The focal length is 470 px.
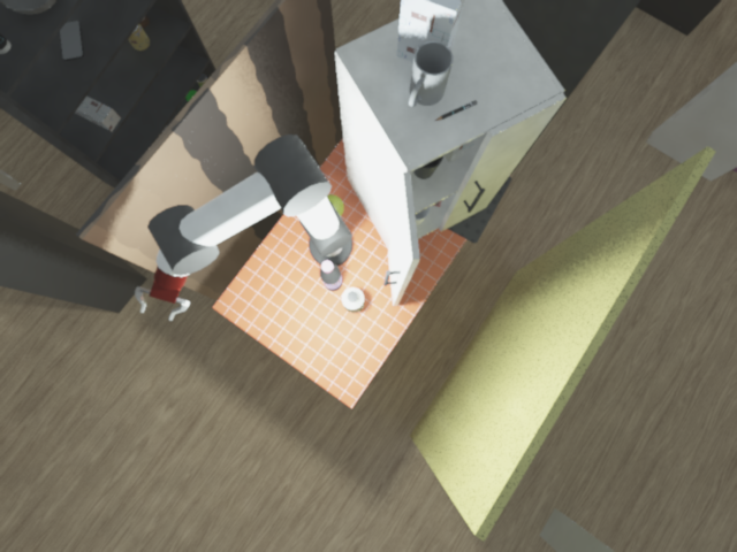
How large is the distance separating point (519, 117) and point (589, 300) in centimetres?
45.9

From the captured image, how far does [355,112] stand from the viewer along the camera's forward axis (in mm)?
1019

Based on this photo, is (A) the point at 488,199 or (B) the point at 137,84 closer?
(A) the point at 488,199

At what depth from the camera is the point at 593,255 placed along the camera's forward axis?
127.2 centimetres

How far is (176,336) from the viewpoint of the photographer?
2230mm

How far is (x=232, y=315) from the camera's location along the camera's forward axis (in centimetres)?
146.0

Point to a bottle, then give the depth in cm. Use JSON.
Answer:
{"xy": [331, 276], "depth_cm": 131.1}

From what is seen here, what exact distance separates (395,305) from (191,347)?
4.023 feet

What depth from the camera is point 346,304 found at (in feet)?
4.477

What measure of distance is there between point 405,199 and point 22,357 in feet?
7.301

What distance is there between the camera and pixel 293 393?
2180mm

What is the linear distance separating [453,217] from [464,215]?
0.077m

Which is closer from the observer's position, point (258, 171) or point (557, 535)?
point (258, 171)

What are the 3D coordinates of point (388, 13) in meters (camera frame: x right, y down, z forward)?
(0.111, -1.448, 2.582)

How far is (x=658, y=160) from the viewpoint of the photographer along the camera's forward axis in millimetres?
2417

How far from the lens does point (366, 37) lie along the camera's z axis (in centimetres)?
93.4

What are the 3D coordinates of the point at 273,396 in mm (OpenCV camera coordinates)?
(-441, 559, 2178)

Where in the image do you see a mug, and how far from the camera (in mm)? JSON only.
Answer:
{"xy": [425, 83], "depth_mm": 837}

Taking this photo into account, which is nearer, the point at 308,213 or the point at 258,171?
the point at 258,171
